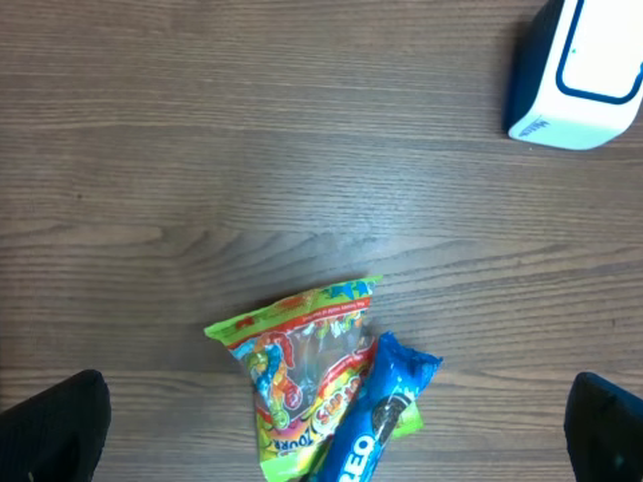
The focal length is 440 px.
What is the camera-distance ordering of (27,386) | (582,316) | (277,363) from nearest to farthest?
(277,363) < (27,386) < (582,316)

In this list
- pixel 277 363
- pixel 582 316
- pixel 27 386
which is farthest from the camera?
pixel 582 316

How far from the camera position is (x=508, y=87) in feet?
1.34

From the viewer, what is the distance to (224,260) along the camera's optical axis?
0.38 m

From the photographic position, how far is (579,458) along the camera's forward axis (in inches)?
3.33

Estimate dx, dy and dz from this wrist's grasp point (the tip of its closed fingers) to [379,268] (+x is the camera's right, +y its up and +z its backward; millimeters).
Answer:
(51, 9, -298)

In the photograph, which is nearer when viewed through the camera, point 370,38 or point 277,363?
point 277,363

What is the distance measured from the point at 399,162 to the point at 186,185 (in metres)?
0.19

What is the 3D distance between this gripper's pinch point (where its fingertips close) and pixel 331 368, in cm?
25.4

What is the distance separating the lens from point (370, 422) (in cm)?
33.5

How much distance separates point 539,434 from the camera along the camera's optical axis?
400mm

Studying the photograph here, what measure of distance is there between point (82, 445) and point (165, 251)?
30.6cm

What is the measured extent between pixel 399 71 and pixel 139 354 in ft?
1.12

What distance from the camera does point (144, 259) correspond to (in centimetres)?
37.6

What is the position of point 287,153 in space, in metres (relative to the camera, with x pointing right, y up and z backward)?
(-0.030, 0.078, -0.390)

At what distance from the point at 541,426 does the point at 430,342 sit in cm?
13.6

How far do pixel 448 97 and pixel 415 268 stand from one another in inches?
6.42

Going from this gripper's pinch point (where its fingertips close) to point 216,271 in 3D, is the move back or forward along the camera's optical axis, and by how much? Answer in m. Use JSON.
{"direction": "forward", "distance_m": 0.286}

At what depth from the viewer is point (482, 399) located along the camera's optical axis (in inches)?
15.62

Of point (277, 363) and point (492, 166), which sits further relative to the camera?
point (492, 166)

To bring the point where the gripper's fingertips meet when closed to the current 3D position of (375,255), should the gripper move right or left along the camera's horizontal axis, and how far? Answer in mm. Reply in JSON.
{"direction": "right", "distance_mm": 48}

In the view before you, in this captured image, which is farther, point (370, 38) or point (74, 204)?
point (370, 38)

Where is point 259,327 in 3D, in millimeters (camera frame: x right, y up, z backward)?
(-46, -64, -323)

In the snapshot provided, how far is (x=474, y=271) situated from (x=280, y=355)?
0.648 feet

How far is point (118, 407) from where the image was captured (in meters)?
0.37

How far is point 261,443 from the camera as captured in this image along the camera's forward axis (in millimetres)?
362

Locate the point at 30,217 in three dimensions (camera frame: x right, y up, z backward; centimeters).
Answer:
(-24.6, 2.0, -37.0)
